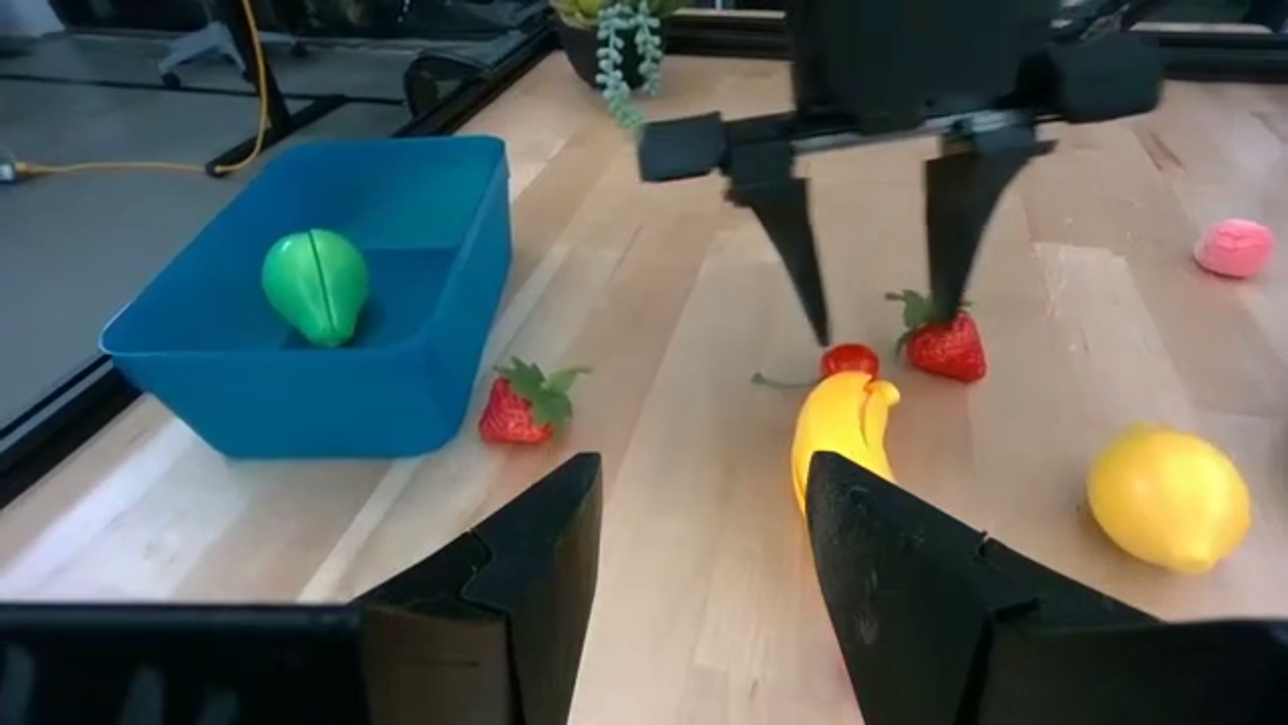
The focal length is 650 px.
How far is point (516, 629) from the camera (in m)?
0.06
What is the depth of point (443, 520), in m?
0.25
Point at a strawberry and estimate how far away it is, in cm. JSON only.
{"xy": [530, 403], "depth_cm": 26.3}
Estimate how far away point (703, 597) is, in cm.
22.1
